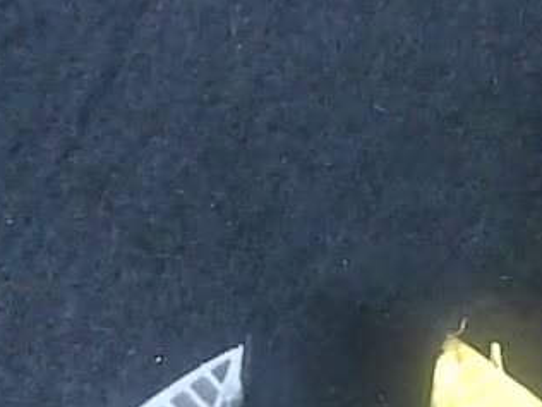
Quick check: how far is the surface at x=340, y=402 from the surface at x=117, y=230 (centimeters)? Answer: 5.6 cm.
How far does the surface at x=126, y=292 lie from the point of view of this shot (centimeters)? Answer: 15.4 cm.
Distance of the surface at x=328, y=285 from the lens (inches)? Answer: 6.2 in.
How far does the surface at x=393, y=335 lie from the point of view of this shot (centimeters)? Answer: 15.9 cm.
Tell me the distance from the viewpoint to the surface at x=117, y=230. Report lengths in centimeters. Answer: 15.4 cm.
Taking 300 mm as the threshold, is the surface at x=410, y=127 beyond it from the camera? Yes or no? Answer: No.
